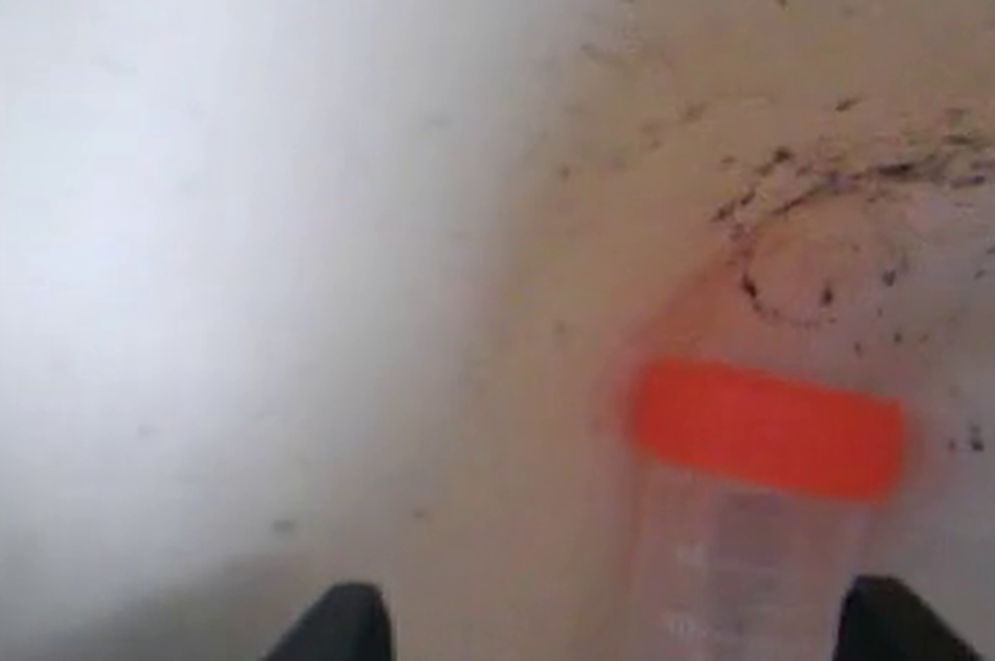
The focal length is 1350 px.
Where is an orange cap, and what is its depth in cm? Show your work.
Pixel: (762, 428)
Opposite edges: (628, 399), (903, 460)
Size in the image = √((903 - 628)² + (460 - 399)²) = 282 px
Physical size ≈ 3.6 cm
Depth = focal length × physical size / size in the image = 1350 × 3.6 / 282 = 17.2 cm
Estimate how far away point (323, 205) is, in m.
0.127
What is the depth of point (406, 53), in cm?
12.4
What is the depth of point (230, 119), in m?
0.115
